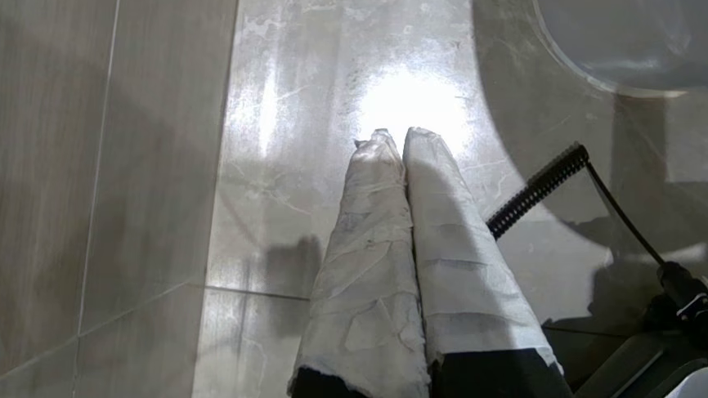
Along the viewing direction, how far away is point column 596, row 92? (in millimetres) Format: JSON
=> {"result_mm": 661}
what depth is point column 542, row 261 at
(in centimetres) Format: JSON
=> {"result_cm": 66.8}
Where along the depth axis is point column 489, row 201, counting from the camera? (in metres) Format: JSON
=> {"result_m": 0.658}
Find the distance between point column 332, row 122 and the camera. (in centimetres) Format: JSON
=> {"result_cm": 65.2}
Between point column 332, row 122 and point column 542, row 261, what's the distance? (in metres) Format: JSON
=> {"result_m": 0.314}
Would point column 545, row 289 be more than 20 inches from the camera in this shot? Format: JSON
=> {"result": true}
